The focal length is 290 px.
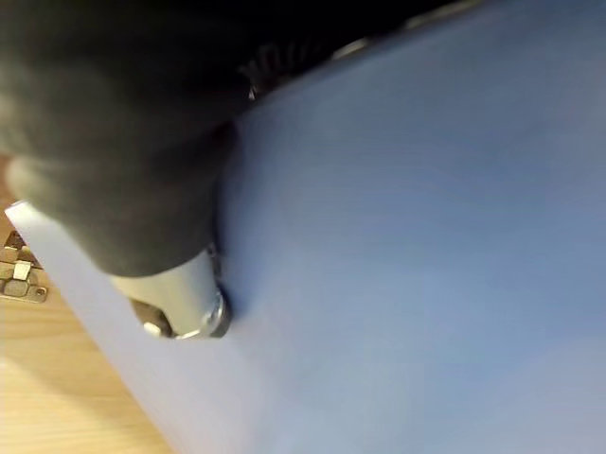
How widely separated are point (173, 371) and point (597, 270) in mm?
232

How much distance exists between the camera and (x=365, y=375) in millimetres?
112

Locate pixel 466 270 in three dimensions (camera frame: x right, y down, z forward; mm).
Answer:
(45, 8, 75)

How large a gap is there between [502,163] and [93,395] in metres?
0.451

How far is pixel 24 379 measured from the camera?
0.309 metres

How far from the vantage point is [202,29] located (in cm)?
7.0

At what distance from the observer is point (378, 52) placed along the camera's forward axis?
6.7 centimetres

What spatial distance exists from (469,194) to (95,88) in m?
0.094

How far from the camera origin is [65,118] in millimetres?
79

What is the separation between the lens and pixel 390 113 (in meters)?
0.076

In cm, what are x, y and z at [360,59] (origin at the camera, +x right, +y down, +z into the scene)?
(1.6, -4.4, 7.1)

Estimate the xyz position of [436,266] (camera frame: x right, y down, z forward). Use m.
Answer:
(0.039, 0.008, 0.078)

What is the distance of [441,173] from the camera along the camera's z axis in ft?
0.225

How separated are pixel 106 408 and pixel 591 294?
17.82 inches

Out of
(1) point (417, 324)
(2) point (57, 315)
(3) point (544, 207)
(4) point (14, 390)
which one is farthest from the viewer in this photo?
(2) point (57, 315)

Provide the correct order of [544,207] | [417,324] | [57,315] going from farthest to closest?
1. [57,315]
2. [417,324]
3. [544,207]

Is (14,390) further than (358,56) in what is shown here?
Yes

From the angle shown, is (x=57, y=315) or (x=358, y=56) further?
(x=57, y=315)

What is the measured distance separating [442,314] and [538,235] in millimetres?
32

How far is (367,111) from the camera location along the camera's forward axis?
78 mm

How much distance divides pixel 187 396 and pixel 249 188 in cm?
18.7

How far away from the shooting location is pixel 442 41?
0.056 m
